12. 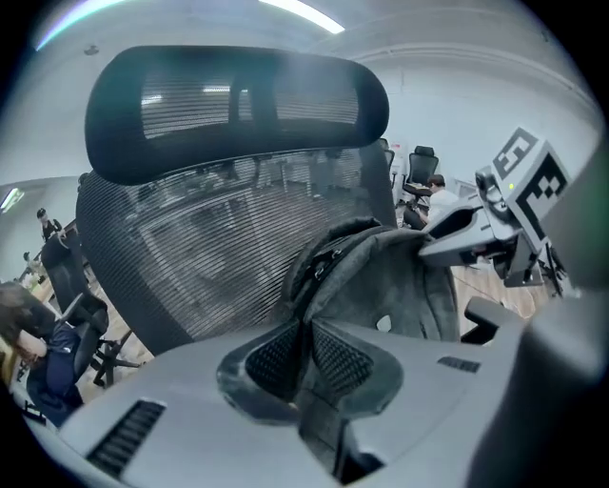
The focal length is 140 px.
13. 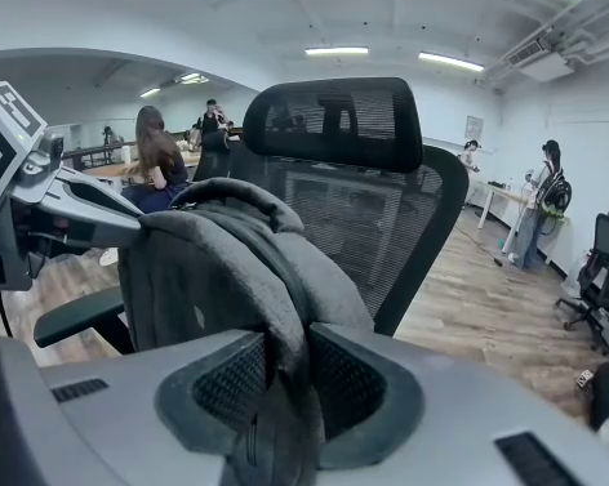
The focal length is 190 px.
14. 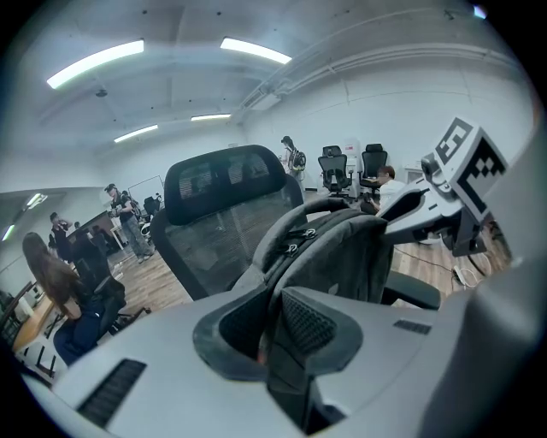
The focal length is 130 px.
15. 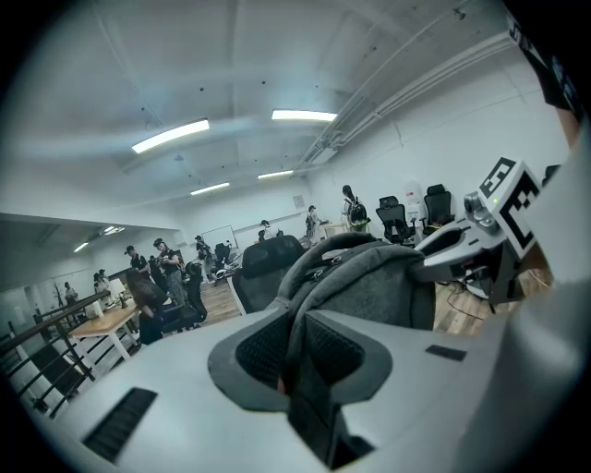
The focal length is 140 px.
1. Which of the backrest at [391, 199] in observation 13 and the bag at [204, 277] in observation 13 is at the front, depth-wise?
The bag, it seems.
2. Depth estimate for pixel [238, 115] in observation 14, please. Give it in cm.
About 369.9 cm from the camera.
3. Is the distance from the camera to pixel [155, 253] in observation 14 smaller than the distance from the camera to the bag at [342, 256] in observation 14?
nope
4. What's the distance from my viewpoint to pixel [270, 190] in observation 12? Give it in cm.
Roughly 15.6 cm.
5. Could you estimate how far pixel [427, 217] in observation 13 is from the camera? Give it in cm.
31.8 cm.
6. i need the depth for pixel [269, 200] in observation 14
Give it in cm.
Maybe 44.2 cm.
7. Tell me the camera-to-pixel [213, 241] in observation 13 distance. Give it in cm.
It's 11.3 cm away.
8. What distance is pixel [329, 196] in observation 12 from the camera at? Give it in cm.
That's 20.8 cm.
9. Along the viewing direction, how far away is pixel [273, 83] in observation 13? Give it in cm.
Looks like 421.8 cm.
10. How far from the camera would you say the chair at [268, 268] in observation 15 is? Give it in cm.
The depth is 73.3 cm.
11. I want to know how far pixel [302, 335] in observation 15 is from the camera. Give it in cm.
Around 9.6 cm.
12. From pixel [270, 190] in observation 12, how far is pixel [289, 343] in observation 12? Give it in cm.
That's roughly 14.9 cm.
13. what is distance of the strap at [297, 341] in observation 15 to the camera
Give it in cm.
Maybe 9.6 cm.
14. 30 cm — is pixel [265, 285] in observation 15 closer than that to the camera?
nope
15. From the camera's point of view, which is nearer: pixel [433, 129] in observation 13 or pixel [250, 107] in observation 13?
Pixel [250, 107] in observation 13.
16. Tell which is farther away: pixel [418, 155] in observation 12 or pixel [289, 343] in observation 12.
Pixel [418, 155] in observation 12, by depth.
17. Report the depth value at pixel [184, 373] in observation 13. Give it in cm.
Around 5.5 cm.
